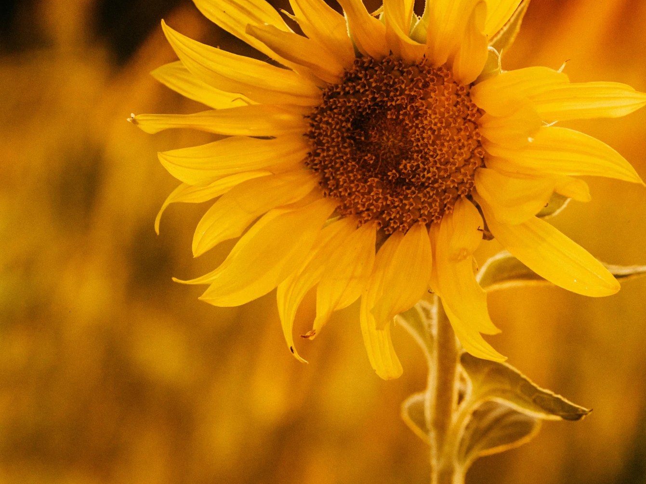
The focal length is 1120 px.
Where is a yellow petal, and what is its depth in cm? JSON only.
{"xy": [232, 123], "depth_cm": 31.2}
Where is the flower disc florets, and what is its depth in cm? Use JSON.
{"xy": [395, 142], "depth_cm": 30.9}
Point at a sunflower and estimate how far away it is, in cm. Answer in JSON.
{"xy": [383, 136], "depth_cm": 31.1}
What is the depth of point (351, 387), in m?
0.475
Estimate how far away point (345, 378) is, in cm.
47.4
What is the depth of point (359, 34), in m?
0.298
